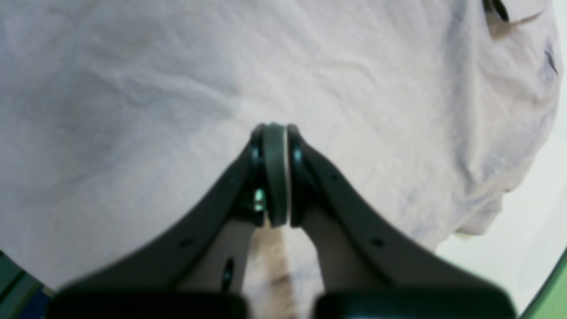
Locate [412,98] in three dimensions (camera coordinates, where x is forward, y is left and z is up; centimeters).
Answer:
(17.7, -9.3, 4.5)

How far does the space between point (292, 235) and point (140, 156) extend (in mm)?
106

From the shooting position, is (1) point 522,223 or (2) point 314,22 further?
(1) point 522,223

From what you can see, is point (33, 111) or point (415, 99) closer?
point (33, 111)

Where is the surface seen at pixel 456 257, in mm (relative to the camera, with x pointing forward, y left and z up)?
(215, -154, -87)

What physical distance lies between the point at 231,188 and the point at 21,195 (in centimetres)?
12.7

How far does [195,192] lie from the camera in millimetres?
146

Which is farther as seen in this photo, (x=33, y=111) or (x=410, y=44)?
(x=410, y=44)

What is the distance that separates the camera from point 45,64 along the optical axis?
0.121 meters

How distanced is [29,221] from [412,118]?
244 mm

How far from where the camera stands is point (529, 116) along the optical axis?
210 mm

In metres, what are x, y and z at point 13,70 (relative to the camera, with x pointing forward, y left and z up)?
(0.117, 0.134, 0.044)

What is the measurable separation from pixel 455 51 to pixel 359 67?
0.262 feet

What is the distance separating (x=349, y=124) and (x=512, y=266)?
237 millimetres

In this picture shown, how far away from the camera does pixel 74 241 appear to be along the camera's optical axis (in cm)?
13.4

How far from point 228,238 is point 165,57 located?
0.381 ft

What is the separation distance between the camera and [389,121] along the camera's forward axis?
0.175 metres

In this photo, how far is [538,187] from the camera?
0.749ft

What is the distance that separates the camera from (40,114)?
0.401 feet

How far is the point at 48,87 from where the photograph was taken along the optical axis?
0.401 feet

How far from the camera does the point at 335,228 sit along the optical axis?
68mm
